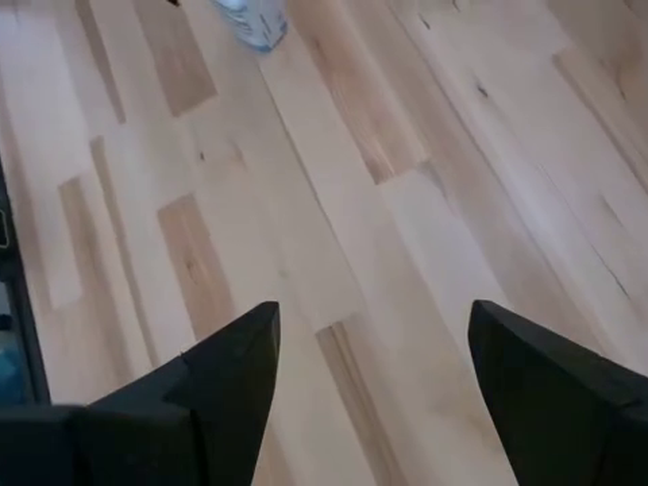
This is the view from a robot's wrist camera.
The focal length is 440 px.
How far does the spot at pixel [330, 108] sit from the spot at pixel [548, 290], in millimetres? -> Roughly 215mm
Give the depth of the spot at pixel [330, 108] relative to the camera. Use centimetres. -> Roughly 35.9cm
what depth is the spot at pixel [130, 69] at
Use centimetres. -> Roughly 43.0cm
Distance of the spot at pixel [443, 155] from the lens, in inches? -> Roughly 12.8in
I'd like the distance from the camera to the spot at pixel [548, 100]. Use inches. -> Roughly 12.3in
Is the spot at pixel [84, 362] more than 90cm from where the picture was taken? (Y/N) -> N
